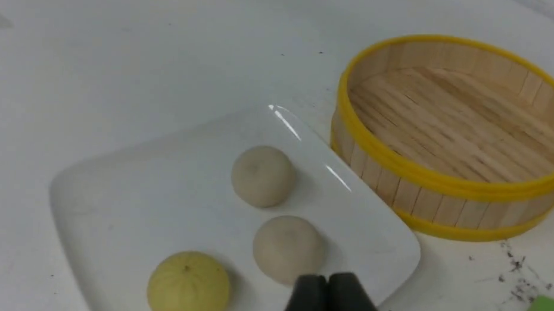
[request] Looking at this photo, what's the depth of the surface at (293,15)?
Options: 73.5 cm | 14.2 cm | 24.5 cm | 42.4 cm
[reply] 73.5 cm
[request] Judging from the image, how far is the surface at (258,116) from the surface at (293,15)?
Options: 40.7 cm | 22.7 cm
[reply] 22.7 cm
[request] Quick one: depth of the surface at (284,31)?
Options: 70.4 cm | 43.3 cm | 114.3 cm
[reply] 70.4 cm
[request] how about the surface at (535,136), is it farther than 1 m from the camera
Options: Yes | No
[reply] No
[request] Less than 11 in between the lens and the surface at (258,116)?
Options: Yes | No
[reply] No
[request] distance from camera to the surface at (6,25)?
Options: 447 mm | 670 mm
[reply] 670 mm
